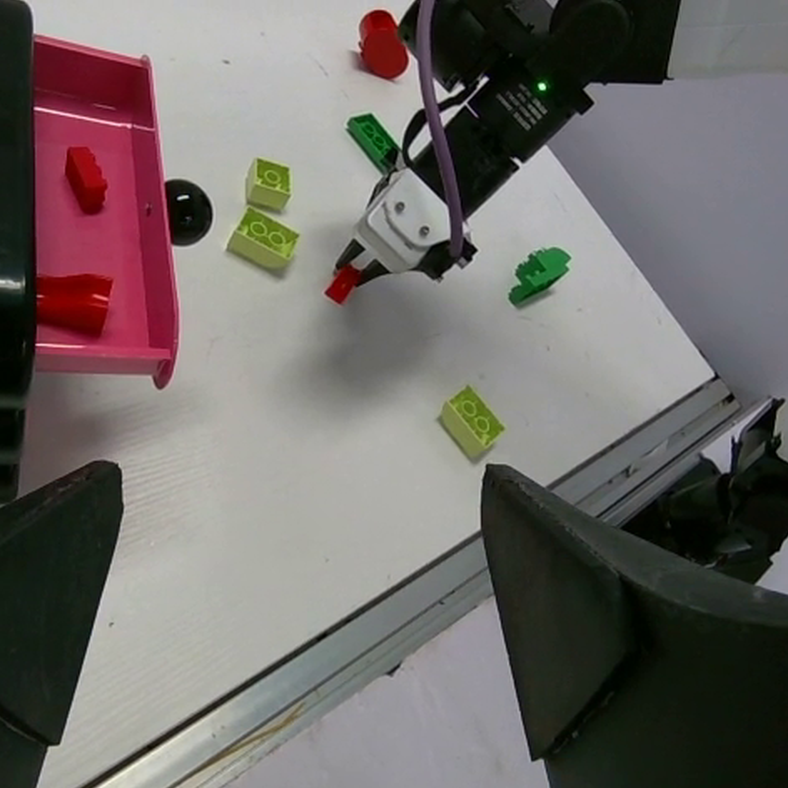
If the camera may only move in a straight line, which of the red lego located at <84, 171> or the small dark green lego located at <543, 267> is the longer trip to bump? Answer in JSON. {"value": "the small dark green lego"}
If this photo were printed on thin paper and viewed from the front, which side would the small dark green lego located at <543, 267> be on, left or right? Answer in JSON. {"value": "right"}
Taking x as the pixel column, increasing rightward, which object would argmin over x return: the small green brick located at <261, 239> or the small dark green lego located at <543, 267>? Answer in JSON. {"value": "the small green brick"}
If the small green brick located at <261, 239> were turned to face away from the red lego located at <84, 171>, which way would it face in the image, right or left? Answer in JSON. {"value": "right"}
Which half of the picture (left or right) would you mask so that the red lego located at <84, 171> stays visible? Answer in JSON. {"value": "right"}
